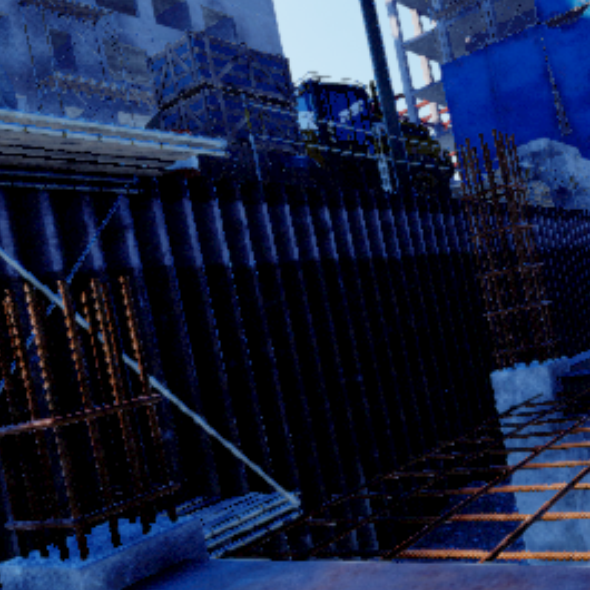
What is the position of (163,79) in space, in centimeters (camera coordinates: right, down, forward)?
(-206, -353, 1236)

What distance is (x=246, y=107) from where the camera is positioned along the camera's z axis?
11.4 metres

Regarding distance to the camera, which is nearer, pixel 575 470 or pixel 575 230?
pixel 575 470

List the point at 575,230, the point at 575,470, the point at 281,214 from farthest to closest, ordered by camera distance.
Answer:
the point at 575,230 > the point at 281,214 > the point at 575,470

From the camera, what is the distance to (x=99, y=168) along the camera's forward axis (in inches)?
323

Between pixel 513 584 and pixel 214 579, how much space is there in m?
1.21

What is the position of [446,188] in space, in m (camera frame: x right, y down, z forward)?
(4.36, -2.96, 19.76)

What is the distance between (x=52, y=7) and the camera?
124 feet

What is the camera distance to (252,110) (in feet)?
40.9

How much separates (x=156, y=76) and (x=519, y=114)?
42.6 meters

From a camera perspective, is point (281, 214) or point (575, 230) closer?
point (281, 214)

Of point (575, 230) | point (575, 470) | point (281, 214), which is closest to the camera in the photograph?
point (575, 470)

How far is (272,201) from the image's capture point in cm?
1115

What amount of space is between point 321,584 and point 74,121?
5.33m

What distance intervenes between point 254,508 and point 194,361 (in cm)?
265

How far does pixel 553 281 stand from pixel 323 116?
306 inches

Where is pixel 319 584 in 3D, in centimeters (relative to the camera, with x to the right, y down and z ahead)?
(10, 98, 237)

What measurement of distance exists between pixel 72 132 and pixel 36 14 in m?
35.1

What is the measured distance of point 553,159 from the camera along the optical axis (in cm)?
2485

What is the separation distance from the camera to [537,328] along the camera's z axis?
23.3 feet

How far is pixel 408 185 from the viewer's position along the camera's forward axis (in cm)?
1568

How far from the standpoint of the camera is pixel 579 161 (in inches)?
1010
